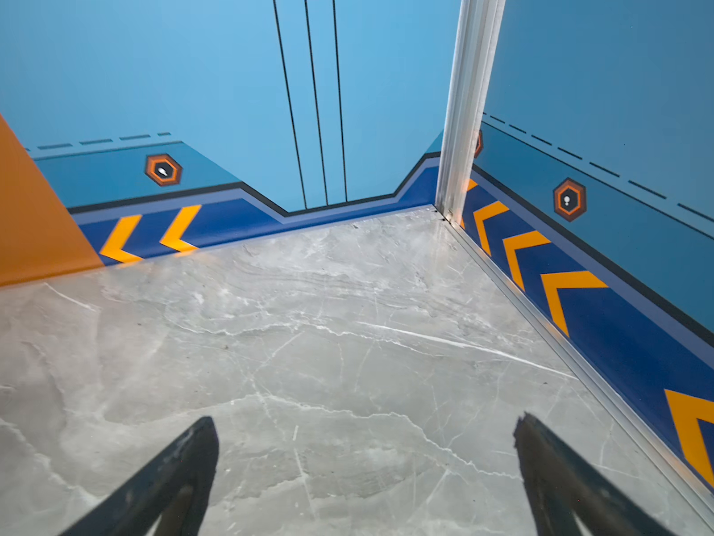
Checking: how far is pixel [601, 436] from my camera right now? 0.255 meters.
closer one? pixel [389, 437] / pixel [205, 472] Pixel [205, 472].
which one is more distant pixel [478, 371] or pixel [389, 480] Pixel [478, 371].
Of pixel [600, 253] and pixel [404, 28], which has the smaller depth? Pixel [600, 253].
